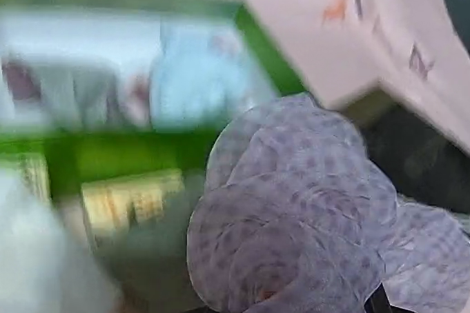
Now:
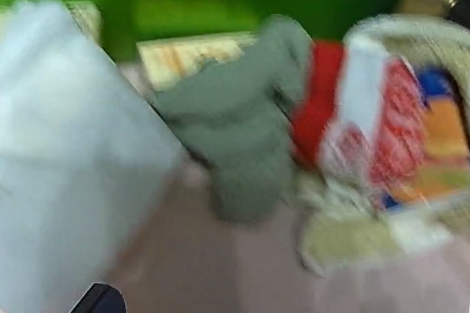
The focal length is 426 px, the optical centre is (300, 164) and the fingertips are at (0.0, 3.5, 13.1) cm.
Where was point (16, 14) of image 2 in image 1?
out of view
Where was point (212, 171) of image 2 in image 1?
[146, 308]
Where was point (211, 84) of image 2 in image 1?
[141, 242]
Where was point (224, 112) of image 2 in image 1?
[153, 264]
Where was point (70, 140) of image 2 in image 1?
[38, 292]
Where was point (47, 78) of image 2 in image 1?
[16, 240]
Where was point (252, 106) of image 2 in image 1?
[174, 261]
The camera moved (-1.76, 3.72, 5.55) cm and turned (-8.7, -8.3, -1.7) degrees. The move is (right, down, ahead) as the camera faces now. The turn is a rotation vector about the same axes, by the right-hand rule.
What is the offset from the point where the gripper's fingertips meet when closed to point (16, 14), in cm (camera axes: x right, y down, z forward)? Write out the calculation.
Match in image 1: out of view, so can't triangulate
Depth ≈ 14.6 cm
Right of the camera ≈ -12.2 cm
Down from the camera ≈ -6.5 cm
From the fingertips = (right, down, depth) - fingertips = (-12.2, -6.5, 14.6) - (0.0, 3.5, 13.1) = (-12.2, -10.0, 1.5) cm
Between the fingers? no
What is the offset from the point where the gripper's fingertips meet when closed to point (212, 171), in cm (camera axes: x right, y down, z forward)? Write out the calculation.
Match in image 1: (146, 308)
Lens distortion: too large to triangulate
Depth ≈ 17.9 cm
Right of the camera = (x - centre x) · depth / focal length = (212 - 300) · 17.9 / 426 = -3.7 cm
Down from the camera = (y - centre y) · depth / focal length = (171 - 164) · 17.9 / 426 = 0.3 cm
From the fingertips = (right, down, depth) - fingertips = (-3.7, 0.3, 17.9) - (0.0, 3.5, 13.1) = (-3.7, -3.2, 4.8) cm
Between the fingers? no
